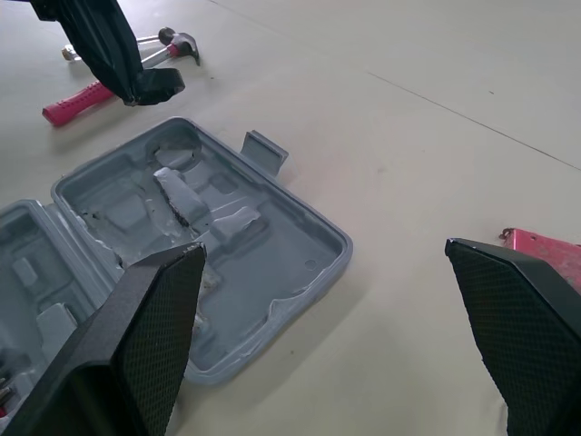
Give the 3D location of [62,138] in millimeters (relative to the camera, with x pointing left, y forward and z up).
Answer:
(220, 336, 75)

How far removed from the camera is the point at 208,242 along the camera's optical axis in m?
0.236

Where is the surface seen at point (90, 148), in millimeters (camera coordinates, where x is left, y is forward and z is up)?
(186, 326, 64)

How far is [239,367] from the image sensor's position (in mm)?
180

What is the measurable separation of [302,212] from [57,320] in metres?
0.159

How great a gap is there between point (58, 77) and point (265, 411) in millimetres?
429

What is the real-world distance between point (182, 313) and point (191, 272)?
0.037 ft

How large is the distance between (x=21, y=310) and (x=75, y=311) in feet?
0.125

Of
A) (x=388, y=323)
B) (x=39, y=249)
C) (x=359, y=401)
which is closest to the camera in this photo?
(x=359, y=401)

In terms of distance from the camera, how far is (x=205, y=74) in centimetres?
40.1

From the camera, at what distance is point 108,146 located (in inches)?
12.87

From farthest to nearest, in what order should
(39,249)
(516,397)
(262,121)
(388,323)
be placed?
(262,121)
(39,249)
(388,323)
(516,397)

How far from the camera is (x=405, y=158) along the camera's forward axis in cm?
29.8

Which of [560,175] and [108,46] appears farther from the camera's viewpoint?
[560,175]

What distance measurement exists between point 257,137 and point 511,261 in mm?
212

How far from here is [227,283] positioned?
22.2 centimetres

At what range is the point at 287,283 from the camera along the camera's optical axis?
21.9cm

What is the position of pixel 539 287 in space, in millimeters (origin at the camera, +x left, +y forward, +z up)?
(-47, 67, -13)

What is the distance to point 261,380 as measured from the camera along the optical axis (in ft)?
0.628

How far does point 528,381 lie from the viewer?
0.068m

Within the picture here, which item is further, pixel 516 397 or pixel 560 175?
pixel 560 175

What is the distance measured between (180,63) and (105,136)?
137mm

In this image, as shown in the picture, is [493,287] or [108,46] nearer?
[493,287]
